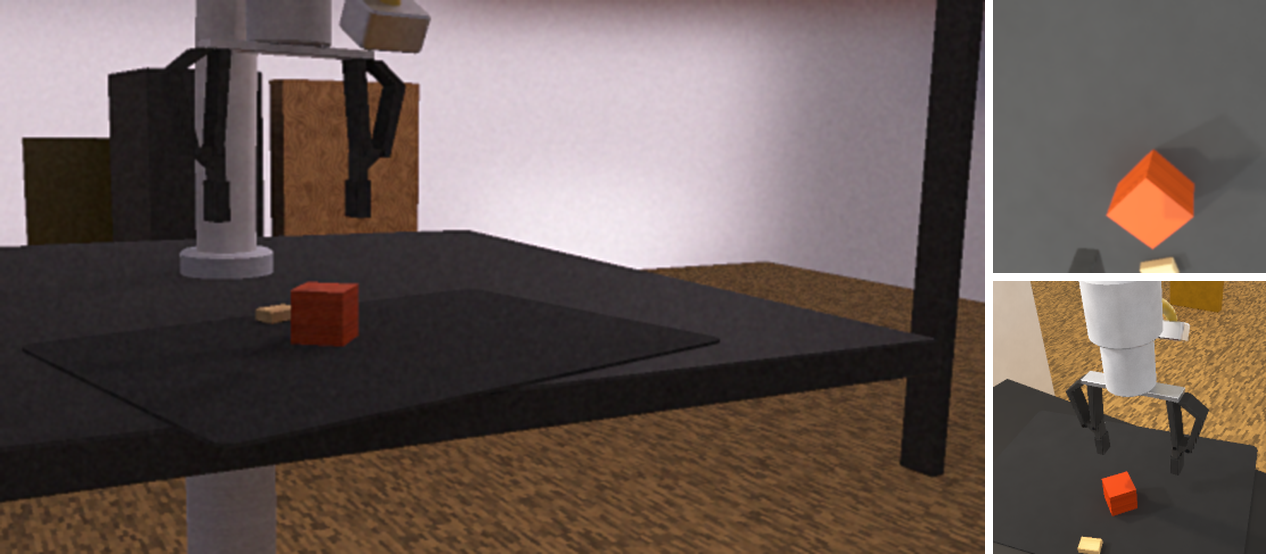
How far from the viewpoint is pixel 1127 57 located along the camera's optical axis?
0.20 metres

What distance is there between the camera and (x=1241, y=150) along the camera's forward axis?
0.21 metres

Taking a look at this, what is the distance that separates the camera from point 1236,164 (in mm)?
212

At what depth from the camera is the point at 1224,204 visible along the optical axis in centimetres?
22.6

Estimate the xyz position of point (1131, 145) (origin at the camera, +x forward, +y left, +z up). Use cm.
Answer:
(22.0, -0.1, -0.6)

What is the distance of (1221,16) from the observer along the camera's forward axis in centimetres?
17.7

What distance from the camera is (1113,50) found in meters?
0.20

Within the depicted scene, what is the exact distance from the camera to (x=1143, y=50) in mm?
194

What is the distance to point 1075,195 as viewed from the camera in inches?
9.64

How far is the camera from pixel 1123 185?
0.713 ft
